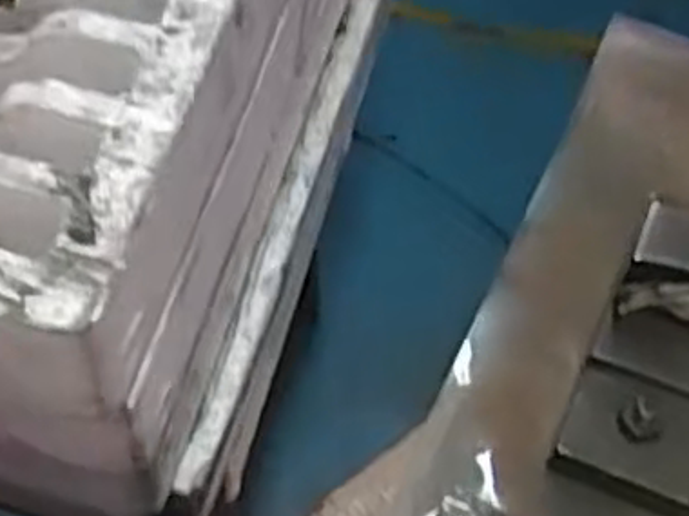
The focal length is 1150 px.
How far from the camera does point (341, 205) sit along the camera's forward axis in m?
1.494

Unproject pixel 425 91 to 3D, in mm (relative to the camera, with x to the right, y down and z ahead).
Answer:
(104, -220, 1540)

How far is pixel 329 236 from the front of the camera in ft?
4.916

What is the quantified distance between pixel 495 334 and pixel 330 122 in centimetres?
27.4

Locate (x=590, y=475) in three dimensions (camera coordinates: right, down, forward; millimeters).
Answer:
(94, 84, 461)

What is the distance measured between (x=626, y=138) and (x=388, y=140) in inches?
38.40

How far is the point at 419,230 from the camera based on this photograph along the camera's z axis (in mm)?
1478

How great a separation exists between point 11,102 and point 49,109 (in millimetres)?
17

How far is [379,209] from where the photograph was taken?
4.884 feet

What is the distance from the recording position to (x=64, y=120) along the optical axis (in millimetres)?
397

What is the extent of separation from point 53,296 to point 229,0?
0.442 feet

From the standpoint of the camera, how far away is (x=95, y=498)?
1.855ft

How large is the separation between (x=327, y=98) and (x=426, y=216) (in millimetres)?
746

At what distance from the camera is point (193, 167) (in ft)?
1.382

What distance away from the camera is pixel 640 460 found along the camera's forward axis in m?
0.458

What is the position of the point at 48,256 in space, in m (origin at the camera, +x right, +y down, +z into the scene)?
(-0.096, -0.001, 0.367)

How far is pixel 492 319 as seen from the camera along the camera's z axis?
0.511 m
